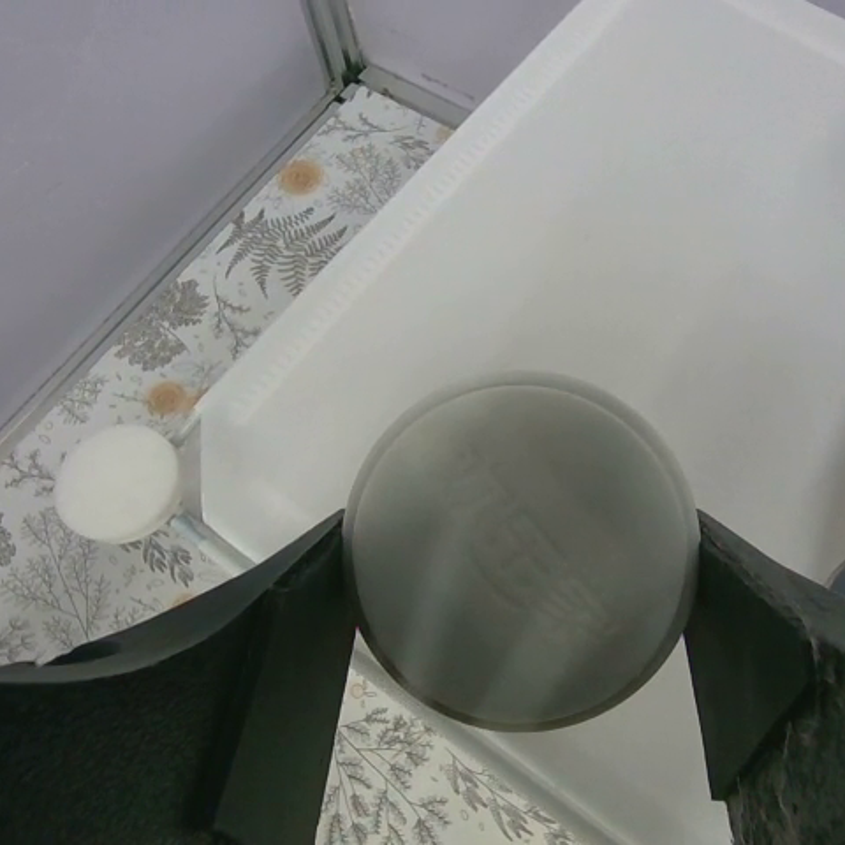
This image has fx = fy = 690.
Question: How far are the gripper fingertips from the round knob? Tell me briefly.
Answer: The round knob is 0.128 meters away.

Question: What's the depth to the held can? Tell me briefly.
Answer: 0.128 meters, roughly.

